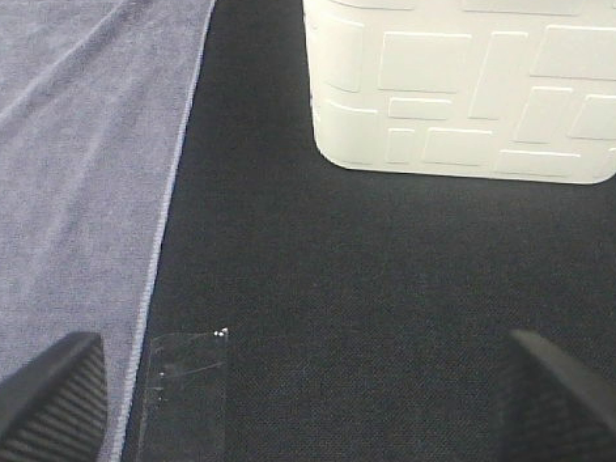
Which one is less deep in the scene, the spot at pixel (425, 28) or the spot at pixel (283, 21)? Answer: the spot at pixel (425, 28)
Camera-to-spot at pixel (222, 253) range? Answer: 42.1 centimetres
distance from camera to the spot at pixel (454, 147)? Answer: 43.3 centimetres
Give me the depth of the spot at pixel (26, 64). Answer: 52.8 centimetres
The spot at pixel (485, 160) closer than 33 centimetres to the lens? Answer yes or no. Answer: no
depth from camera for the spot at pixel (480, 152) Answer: 43.5 centimetres
